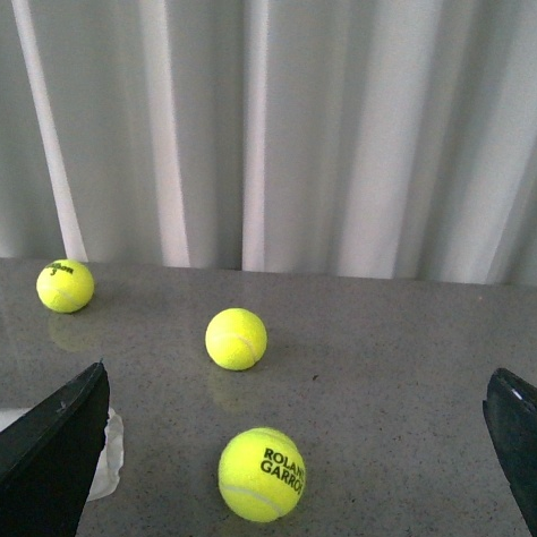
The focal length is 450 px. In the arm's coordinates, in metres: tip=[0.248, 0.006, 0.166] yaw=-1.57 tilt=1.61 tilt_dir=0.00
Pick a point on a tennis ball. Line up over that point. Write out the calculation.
Tennis ball: at (261, 470)
Where the gripper would land: below the picture
Error right in the picture ≈ -0.006 m
Error up in the picture ≈ 0.143 m
Picture right, in the arm's axes = (cos(yaw), sin(yaw)) = (cos(-1.57), sin(-1.57)) = (0.001, -1.000)
Picture up, in the arm's axes = (-sin(yaw), cos(yaw)) = (1.000, 0.001)
Move = error right × picture right + error up × picture up = -0.006 × (0.001, -1.000) + 0.143 × (1.000, 0.001) = (0.143, 0.006) m
Goal = tip + move = (0.248, 0.006) + (0.143, 0.006) = (0.391, 0.012) m
Length of the move = √(0.143² + 0.006²) = 0.143 m
Lined up to begin with (within 0.02 m)? 0.143 ≥ 0.02, so no
